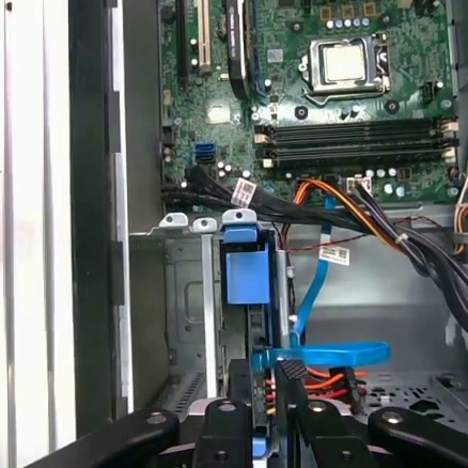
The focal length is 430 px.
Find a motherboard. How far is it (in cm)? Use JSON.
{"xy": [307, 64], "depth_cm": 36.1}
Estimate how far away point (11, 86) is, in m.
0.410
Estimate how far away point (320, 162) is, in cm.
33.8
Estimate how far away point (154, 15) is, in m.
0.369
